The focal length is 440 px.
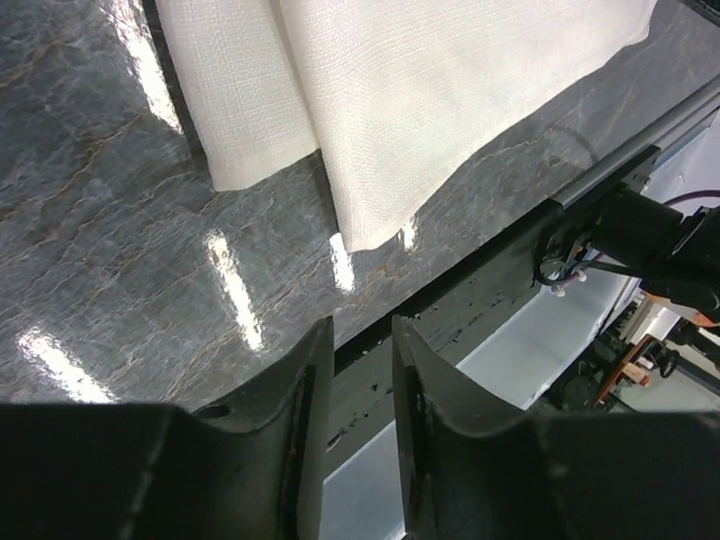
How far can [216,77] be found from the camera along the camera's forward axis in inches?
4.73

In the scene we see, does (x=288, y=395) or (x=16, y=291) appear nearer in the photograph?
(x=288, y=395)

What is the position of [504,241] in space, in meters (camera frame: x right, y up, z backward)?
(0.103, 0.023, -0.327)

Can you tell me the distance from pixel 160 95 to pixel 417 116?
0.330 ft

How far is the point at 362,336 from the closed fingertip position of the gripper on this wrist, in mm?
117

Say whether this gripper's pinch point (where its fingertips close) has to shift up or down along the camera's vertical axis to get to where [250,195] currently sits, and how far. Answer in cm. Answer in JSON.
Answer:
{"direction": "up", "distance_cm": 4.5}

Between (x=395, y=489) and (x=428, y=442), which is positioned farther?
(x=395, y=489)

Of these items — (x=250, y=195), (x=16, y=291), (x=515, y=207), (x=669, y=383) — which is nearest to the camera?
(x=16, y=291)

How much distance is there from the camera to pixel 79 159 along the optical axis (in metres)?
0.109

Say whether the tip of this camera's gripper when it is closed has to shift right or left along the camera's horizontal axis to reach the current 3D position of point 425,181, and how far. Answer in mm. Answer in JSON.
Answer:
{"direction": "right", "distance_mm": 28}

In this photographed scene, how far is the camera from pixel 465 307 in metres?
0.335

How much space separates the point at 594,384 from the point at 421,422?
12.108 feet

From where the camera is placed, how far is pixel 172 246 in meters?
0.141

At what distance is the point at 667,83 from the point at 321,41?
0.378m

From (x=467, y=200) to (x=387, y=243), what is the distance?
0.062m

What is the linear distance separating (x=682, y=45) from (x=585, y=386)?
3.472 m

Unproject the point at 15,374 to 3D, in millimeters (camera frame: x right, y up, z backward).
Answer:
(-104, -30, -129)

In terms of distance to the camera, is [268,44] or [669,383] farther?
[669,383]

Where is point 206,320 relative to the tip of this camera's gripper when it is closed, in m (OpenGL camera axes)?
(-0.059, 0.000, -0.019)

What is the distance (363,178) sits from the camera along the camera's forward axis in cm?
16.8

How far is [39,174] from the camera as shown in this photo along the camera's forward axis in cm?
10.5

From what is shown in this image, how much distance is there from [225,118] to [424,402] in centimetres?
9.9

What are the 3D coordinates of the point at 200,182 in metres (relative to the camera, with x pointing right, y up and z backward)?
(-0.051, 0.027, -0.135)

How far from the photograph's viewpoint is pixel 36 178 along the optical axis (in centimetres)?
10.5

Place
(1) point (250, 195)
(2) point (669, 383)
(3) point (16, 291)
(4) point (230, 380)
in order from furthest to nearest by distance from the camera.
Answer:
(2) point (669, 383) → (4) point (230, 380) → (1) point (250, 195) → (3) point (16, 291)

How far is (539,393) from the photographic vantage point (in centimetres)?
82.5

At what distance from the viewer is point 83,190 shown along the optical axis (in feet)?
0.374
